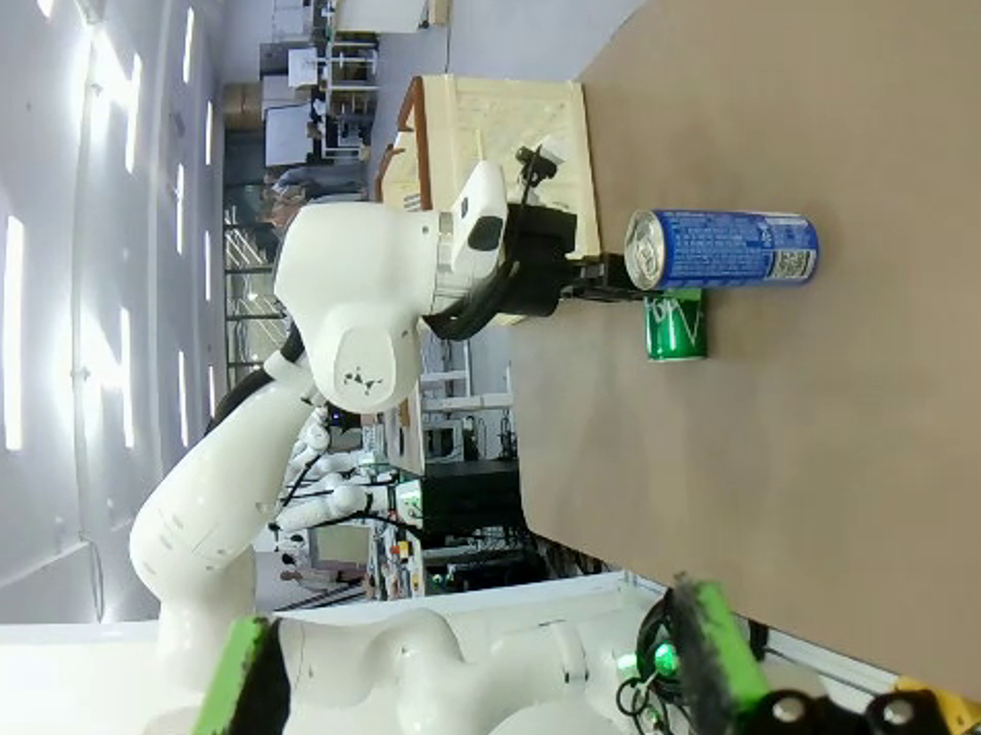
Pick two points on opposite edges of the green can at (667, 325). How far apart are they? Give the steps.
Physical span ≈ 5.3 cm
Opposite edges: (645, 327), (704, 324)
Span in the image = √((704 − 645)² + (327 − 324)²) = 59 px
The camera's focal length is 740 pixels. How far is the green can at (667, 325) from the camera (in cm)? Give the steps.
Distance = focal length × physical span ÷ span in the image = 740 × 5.3 ÷ 59 = 66.5 cm
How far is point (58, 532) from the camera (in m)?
3.243
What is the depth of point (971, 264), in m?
0.353
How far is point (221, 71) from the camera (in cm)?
511.5
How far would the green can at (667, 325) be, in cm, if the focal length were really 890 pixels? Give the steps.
Distance = focal length × physical span ÷ span in the image = 890 × 5.3 ÷ 59 = 79.9 cm
